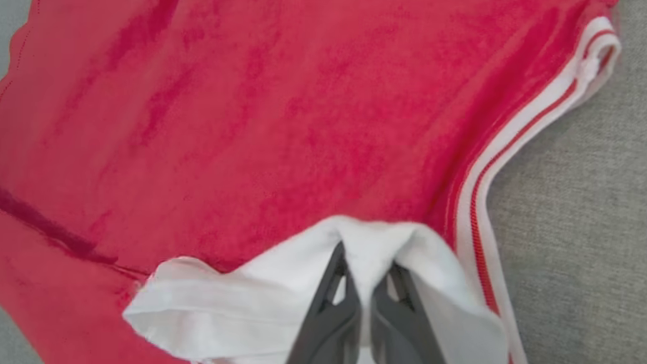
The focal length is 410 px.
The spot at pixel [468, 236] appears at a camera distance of 13.1 centimetres.
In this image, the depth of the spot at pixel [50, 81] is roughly 28.5 centimetres.
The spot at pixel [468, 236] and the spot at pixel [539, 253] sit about 2.3 centimetres from each other.
